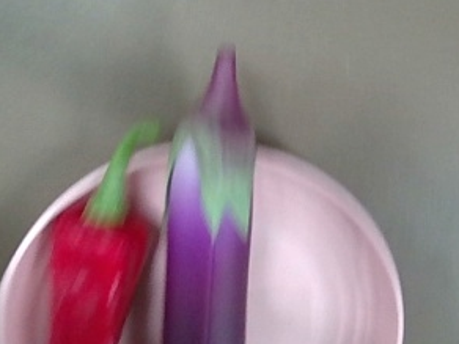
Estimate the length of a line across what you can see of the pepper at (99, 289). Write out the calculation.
Actual span: about 3.7 cm
Opposite edges: (51, 278), (134, 298)
Span in the image = sqrt((134 - 51)^2 + (298 - 278)^2) = 85 px
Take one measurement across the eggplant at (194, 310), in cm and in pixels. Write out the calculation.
Actual span: about 3.4 cm
Opposite edges: (165, 309), (245, 313)
Span in the image = sqrt((245 - 165)^2 + (313 - 309)^2) = 80 px
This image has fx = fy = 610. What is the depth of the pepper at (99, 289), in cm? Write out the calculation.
Depth = focal length * actual span / span in the image = 610 * 3.7 / 85 = 26.6 cm
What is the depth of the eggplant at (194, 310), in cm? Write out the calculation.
Depth = focal length * actual span / span in the image = 610 * 3.4 / 80 = 25.9 cm
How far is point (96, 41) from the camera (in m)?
0.275
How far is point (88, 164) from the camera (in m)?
0.288
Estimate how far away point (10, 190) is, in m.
0.284
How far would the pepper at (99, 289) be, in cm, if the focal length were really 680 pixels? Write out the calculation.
Depth = focal length * actual span / span in the image = 680 * 3.7 / 85 = 29.6 cm
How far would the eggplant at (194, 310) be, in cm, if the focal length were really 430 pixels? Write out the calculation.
Depth = focal length * actual span / span in the image = 430 * 3.4 / 80 = 18.3 cm
